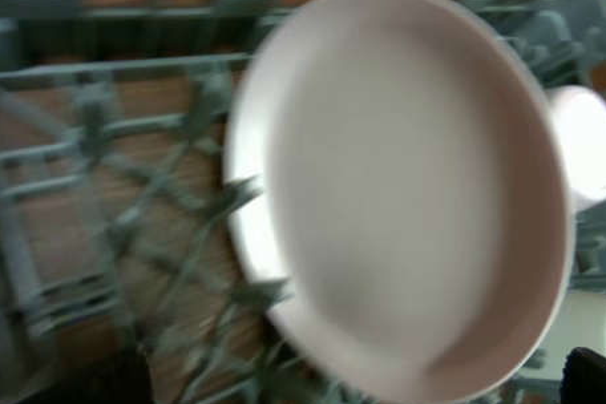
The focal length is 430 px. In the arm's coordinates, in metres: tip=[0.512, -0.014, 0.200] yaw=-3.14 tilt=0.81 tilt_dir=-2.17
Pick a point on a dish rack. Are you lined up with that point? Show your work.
Dish rack: pixel (56, 43)
Going straight down, the gripper lands at: (190, 327)
Offset right in the picture ≈ -0.085 m
Offset up in the picture ≈ 0.145 m
Picture right, in the arm's axes = (cos(yaw), sin(yaw)) = (cos(-3.14), sin(-3.14)) = (-1.000, -0.002)
Picture up, in the arm's axes = (-sin(yaw), cos(yaw)) = (0.002, -1.000)
Move = offset right × picture right + offset up × picture up = -0.085 × (-1.000, -0.002) + 0.145 × (0.002, -1.000) = (0.085, -0.145) m
New position = tip + move = (0.512, -0.014) + (0.085, -0.145) = (0.597, -0.159) m
Distance to move = √(0.085² + (-0.145)²) = 0.168 m
Lined up (within 0.02 m)? 0.168 ≥ 0.02, so no
